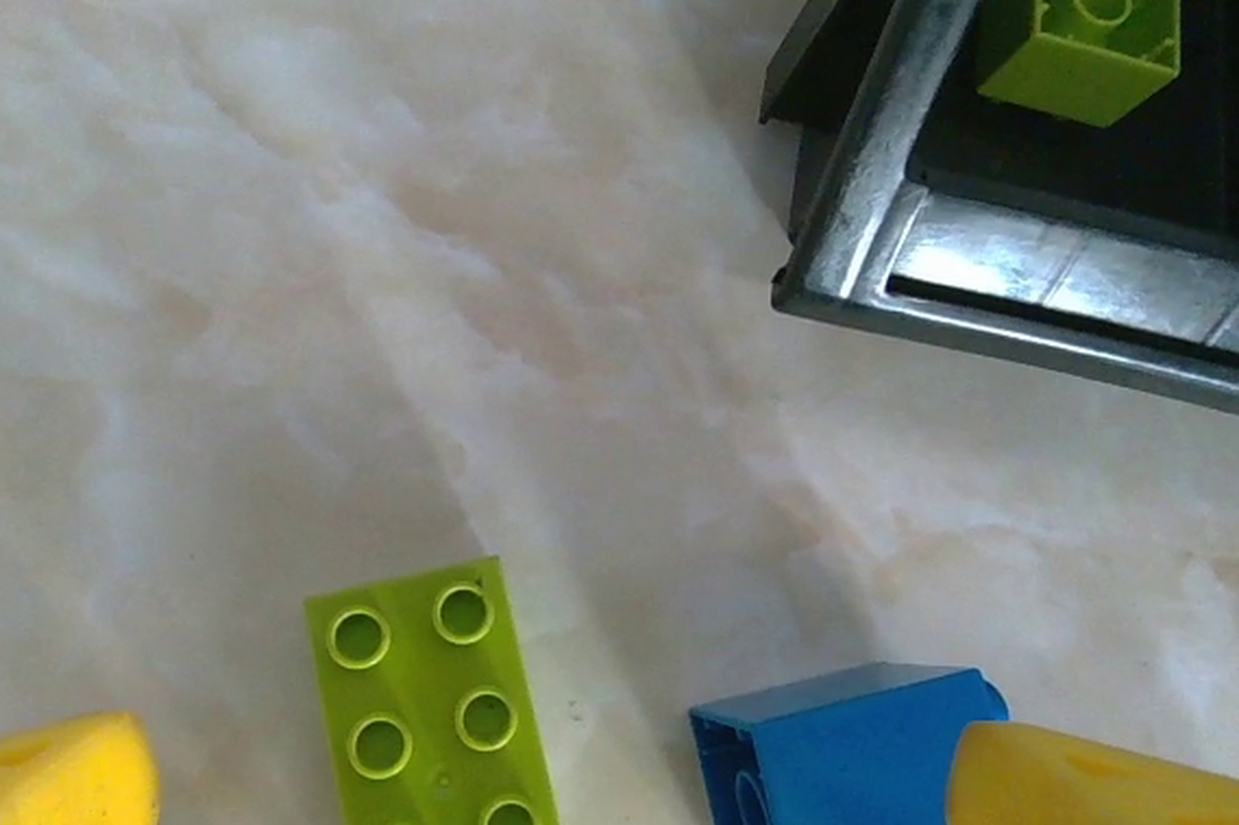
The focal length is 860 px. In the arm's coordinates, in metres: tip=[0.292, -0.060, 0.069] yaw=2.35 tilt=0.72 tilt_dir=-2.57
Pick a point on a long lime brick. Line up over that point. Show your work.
Long lime brick: pixel (440, 780)
Going straight down, the gripper lands at: (509, 735)
Error right in the picture ≈ -0.011 m
Error up in the picture ≈ -0.006 m
Picture right, in the arm's axes = (cos(yaw), sin(yaw)) = (cos(2.35), sin(2.35)) = (-0.703, 0.711)
Picture up, in the arm's axes = (-sin(yaw), cos(yaw)) = (-0.711, -0.703)
Move = error right · picture right + error up · picture up = -0.011 · (-0.703, 0.711) + (-0.006) · (-0.711, -0.703) = (0.012, -0.004) m
Goal = tip + move = (0.292, -0.060) + (0.012, -0.004) = (0.304, -0.064) m
Length of the move = √(0.012² + (-0.004)²) = 0.013 m
Lined up before the move (within 0.02 m)? 0.013 < 0.02, so yes
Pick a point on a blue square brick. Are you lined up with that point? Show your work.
Blue square brick: pixel (841, 802)
Going straight down, the gripper lands at: (509, 735)
Error right in the picture ≈ 0.047 m
Error up in the picture ≈ -0.010 m
Picture right, in the arm's axes = (cos(yaw), sin(yaw)) = (cos(2.35), sin(2.35)) = (-0.703, 0.711)
Picture up, in the arm's axes = (-sin(yaw), cos(yaw)) = (-0.711, -0.703)
Move = error right · picture right + error up · picture up = 0.047 · (-0.703, 0.711) + (-0.010) · (-0.711, -0.703) = (-0.026, 0.040) m
Goal = tip + move = (0.292, -0.060) + (-0.026, 0.040) = (0.266, -0.020) m
Length of the move = √((-0.026)² + 0.040²) = 0.048 m
Lined up (within 0.02 m)? 0.048 ≥ 0.02, so no
